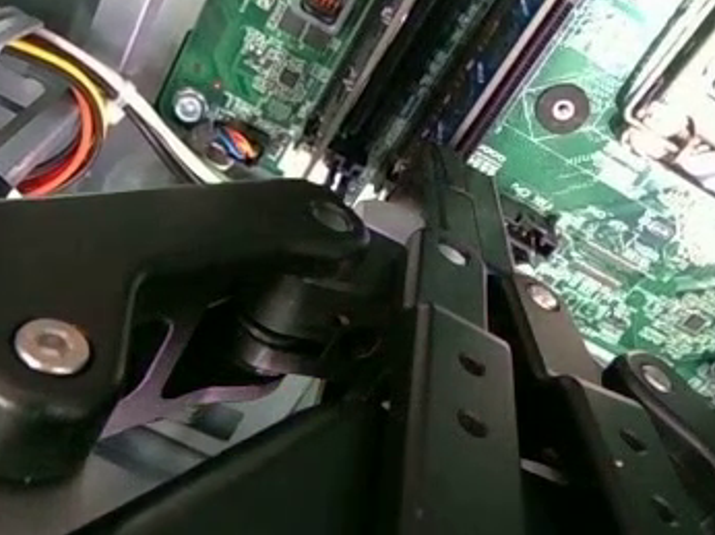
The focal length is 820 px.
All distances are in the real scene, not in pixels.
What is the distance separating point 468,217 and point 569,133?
5.9 centimetres

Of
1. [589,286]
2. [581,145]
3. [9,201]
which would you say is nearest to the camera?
[9,201]

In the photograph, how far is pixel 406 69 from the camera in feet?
0.57

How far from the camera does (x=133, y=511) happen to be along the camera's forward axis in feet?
0.22

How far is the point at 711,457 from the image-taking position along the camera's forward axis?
0.10m

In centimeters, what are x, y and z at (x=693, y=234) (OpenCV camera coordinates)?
(8.2, -0.8, 19.7)

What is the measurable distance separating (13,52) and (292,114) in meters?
0.06

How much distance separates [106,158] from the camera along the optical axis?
212mm

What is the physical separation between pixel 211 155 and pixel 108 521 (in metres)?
0.14

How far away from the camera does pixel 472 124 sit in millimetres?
182

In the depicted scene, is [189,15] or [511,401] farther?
[189,15]

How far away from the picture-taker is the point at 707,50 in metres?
0.17

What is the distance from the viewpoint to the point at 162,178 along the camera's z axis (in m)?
0.21

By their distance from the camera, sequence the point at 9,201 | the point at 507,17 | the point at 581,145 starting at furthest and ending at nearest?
the point at 581,145 > the point at 507,17 > the point at 9,201

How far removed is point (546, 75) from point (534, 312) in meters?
0.08

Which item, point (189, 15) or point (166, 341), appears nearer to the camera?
point (166, 341)

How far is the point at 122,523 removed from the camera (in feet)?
0.21

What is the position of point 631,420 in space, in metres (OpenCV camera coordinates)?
(0.033, 0.019, 0.099)

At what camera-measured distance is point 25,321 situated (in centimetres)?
7.6

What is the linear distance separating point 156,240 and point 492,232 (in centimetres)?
6.5

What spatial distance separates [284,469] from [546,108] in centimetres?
13.0

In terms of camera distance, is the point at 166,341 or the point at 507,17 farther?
the point at 507,17

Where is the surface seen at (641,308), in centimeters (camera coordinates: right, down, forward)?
(7.4, 1.1, 21.0)
